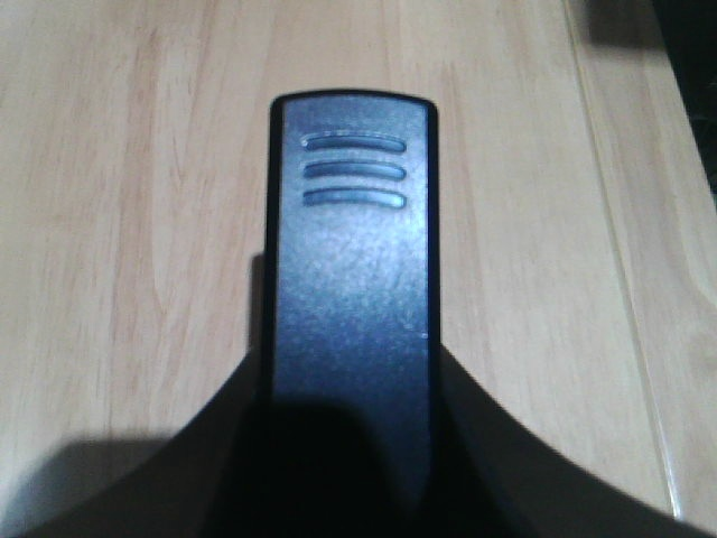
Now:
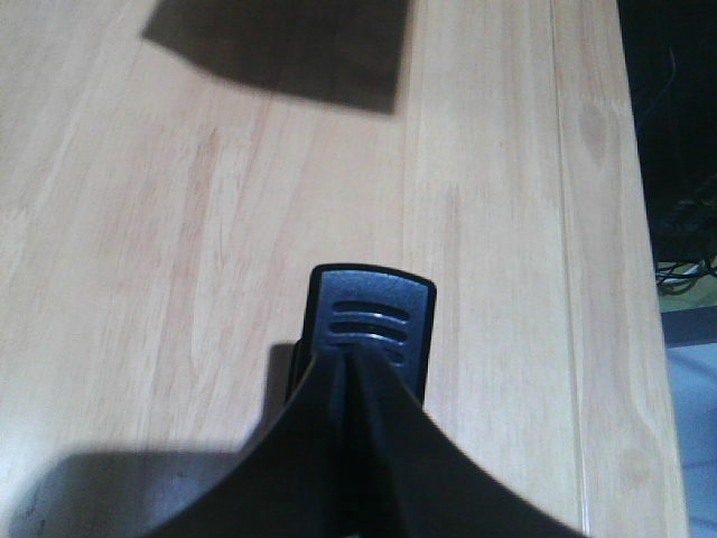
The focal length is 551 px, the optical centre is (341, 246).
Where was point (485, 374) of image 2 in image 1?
[514, 270]
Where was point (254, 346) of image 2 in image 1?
[231, 271]
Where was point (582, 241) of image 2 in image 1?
[606, 108]
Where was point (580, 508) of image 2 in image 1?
[649, 407]
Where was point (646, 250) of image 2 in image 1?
[682, 111]
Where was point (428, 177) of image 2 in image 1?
[416, 57]
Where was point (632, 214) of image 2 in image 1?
[659, 73]
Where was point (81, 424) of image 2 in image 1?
[25, 385]
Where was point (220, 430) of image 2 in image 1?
[200, 371]
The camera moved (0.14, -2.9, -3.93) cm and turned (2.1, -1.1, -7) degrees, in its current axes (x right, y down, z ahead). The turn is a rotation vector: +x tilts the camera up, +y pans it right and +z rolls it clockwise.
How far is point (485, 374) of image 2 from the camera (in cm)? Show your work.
Match in image 1: (514, 270)
Lens distortion: small
Without the rotation = (514, 270) rotated by (-2.1, 1.1, 7) degrees = (521, 312)
Shift in y = 312 - 374 = -62 px
Pixels from centre = 312 - 246 = 66 px
Depth = (focal length * move down - pixels from centre * move ahead) / shift = (551 * (-2.9) - 66 * (-3.93)) / (-62) = (-1597.9 - (-259.38)) / (-62) = -1338.52 / (-62) = 21.6 cm
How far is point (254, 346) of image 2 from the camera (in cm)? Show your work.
Match in image 1: (231, 271)
Lens distortion: small
Without the rotation = (231, 271) rotated by (-2.1, 1.1, 7) degrees = (238, 278)
Shift in y = 278 - 346 = -68 px
Pixels from centre = 278 - 246 = 32 px
Depth = (focal length * move down - pixels from centre * move ahead) / shift = (551 * (-2.9) - 32 * (-3.93)) / (-68) = (-1597.9 - (-125.76)) / (-68) = -1472.14 / (-68) = 21.6 cm
